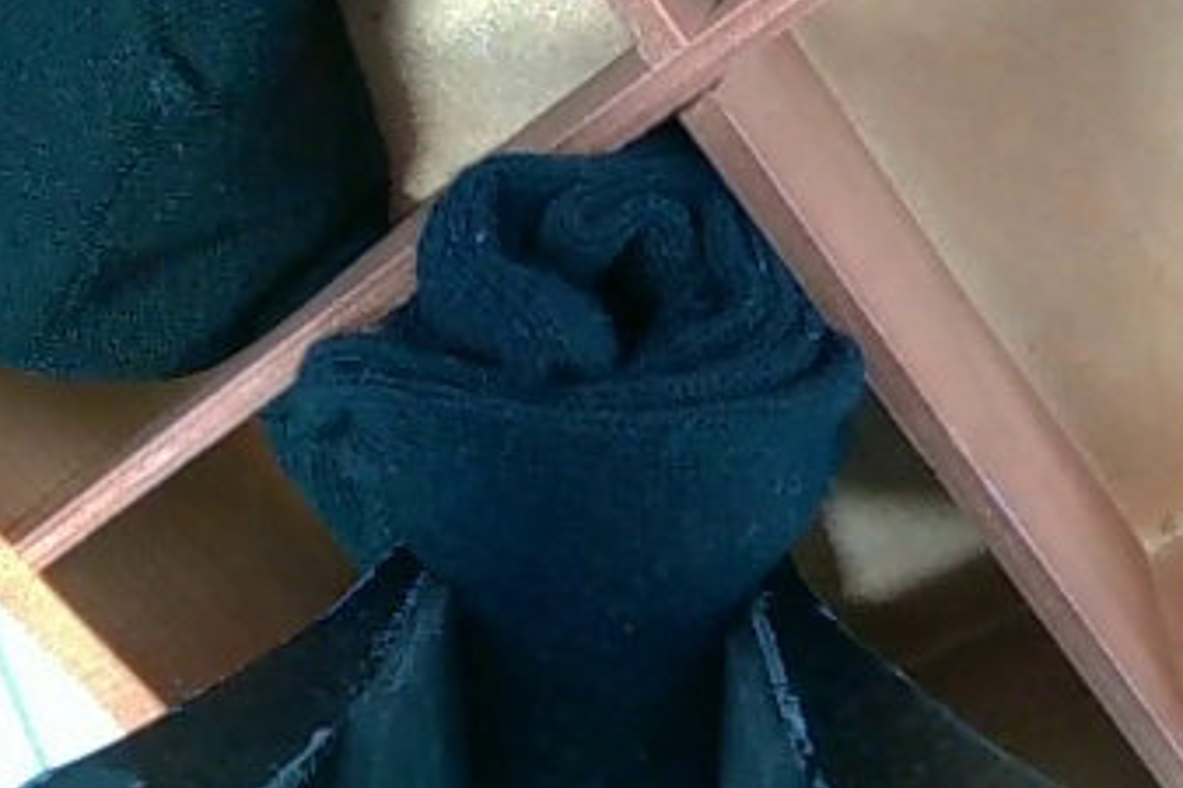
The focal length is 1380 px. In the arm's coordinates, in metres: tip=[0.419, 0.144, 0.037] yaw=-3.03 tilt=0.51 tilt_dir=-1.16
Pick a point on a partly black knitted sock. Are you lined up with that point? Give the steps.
Partly black knitted sock: at (593, 422)
Spot straight below the gripper: (608, 539)
Gap right in the image ≈ 0.005 m
Gap up in the image ≈ 0.028 m
Image right, in the arm's axes = (cos(yaw), sin(yaw)) = (cos(-3.03), sin(-3.03)) = (-0.994, -0.111)
Image up, in the arm's axes = (-sin(yaw), cos(yaw)) = (0.111, -0.994)
Move = gap right * image right + gap up * image up = 0.005 * (-0.994, -0.111) + 0.028 * (0.111, -0.994) = (-0.002, -0.028) m
Target = tip + move = (0.419, 0.144) + (-0.002, -0.028) = (0.417, 0.116) m
Distance to move = sqrt((-0.002)^2 + (-0.028)^2) = 0.028 m
Lined up (within 0.02 m)? 0.028 >= 0.02, so no
